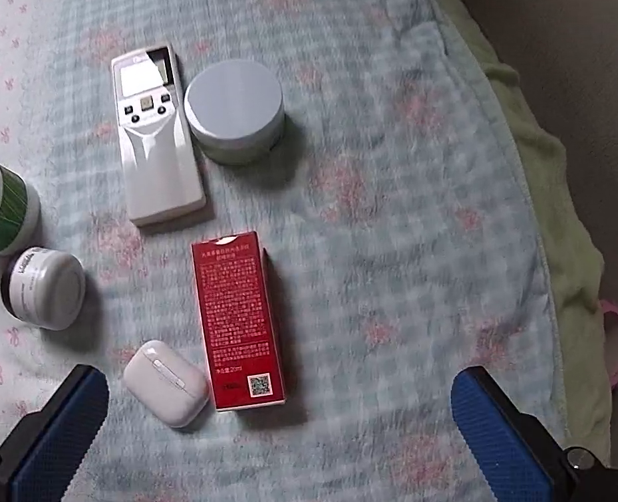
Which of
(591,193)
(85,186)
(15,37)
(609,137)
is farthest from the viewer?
(591,193)

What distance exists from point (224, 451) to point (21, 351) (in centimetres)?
17.6

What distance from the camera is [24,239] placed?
26.3 centimetres

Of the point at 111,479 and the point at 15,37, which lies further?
the point at 15,37

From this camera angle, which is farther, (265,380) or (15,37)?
(15,37)

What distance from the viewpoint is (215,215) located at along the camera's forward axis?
11.07 inches

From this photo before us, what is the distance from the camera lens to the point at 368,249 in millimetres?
278

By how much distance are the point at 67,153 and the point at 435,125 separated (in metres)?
0.296

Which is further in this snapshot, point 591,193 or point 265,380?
point 591,193

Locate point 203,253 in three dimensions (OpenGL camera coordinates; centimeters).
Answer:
(-6.3, -0.2, -23.9)

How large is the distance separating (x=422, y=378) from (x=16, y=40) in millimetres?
495

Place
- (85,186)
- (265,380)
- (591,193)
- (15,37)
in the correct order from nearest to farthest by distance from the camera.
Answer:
(265,380) → (85,186) → (15,37) → (591,193)

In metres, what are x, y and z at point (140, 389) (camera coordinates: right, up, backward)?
(-0.110, -0.092, -0.241)

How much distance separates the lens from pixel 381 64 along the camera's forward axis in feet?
1.025

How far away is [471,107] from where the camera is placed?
30.4cm

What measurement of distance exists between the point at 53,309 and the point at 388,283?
8.85 inches

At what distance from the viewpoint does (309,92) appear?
0.302m

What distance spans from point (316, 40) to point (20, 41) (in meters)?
0.310

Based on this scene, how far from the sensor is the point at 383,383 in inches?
10.12

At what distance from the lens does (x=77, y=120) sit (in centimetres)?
28.8

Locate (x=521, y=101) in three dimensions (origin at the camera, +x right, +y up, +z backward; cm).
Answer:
(21.4, 14.7, -34.7)

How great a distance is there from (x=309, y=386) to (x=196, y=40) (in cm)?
29.3

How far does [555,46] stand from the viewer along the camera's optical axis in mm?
410
